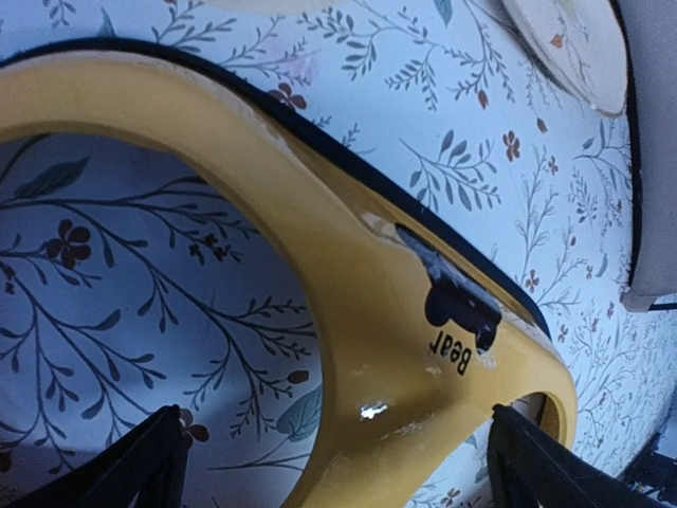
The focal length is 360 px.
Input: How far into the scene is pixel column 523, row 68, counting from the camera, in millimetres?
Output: 183 millimetres
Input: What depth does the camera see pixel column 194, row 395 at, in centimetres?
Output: 11.5 centimetres
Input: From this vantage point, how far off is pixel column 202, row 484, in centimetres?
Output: 11.6 centimetres
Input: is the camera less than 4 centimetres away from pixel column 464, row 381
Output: no
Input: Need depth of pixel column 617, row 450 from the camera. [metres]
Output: 0.323 metres
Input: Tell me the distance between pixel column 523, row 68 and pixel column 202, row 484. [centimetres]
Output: 27.3 centimetres
